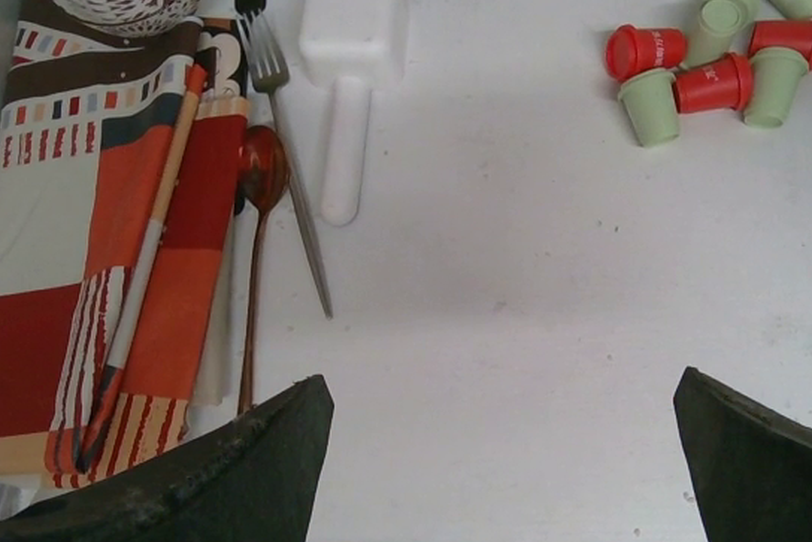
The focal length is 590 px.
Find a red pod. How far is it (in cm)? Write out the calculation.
Pixel: (635, 51)
Edge pixels: (605, 53), (685, 53)
Span in the image = 685 - 605 = 80 px
Actual span ≈ 5.1 cm
Distance from the camera = focal length * actual span / span in the image = 590 * 5.1 / 80 = 37.6 cm
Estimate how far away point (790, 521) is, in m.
0.088
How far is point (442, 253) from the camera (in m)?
0.382
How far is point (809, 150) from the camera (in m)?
0.382
